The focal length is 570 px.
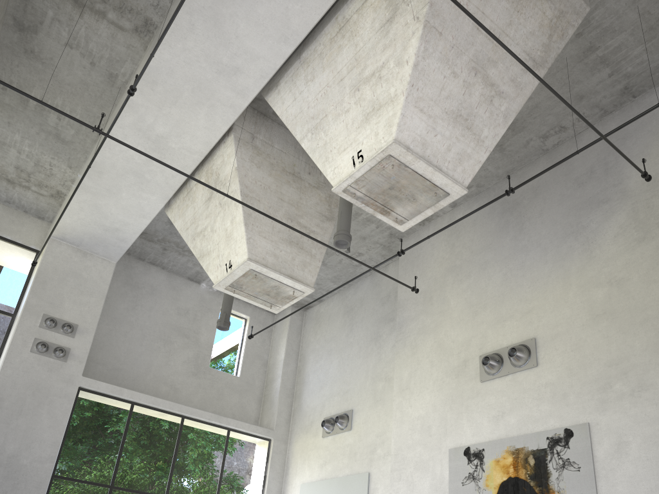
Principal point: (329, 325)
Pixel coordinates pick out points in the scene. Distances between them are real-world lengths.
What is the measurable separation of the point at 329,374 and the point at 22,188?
25.1 ft

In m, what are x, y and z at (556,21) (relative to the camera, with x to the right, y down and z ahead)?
(2.58, -3.47, 6.44)

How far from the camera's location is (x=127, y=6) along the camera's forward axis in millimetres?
7781

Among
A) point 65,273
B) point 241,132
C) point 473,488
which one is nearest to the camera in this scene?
point 473,488

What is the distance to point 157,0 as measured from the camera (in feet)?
25.1

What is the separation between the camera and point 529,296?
8715mm

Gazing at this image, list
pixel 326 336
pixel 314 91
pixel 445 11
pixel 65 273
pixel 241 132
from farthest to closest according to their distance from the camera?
pixel 326 336
pixel 65 273
pixel 241 132
pixel 314 91
pixel 445 11

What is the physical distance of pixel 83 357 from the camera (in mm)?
11438

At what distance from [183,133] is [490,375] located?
6.07 meters

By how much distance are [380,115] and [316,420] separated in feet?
27.1

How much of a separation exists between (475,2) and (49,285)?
945 cm

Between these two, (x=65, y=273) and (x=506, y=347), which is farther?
(x=65, y=273)

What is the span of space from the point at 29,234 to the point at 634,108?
1180 centimetres

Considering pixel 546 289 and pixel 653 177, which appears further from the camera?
pixel 546 289

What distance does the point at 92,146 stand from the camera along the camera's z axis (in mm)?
10330

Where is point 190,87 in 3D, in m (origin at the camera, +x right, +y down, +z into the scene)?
(-1.96, -3.36, 7.99)

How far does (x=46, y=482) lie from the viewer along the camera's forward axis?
1034 centimetres

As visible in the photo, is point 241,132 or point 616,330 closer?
point 616,330

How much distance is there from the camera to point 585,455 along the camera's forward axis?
710cm

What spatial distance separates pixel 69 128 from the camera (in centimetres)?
999

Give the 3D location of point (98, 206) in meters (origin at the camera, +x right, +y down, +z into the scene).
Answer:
(-4.38, -2.25, 10.71)

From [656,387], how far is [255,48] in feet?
21.4

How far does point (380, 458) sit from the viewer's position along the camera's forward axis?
35.7ft
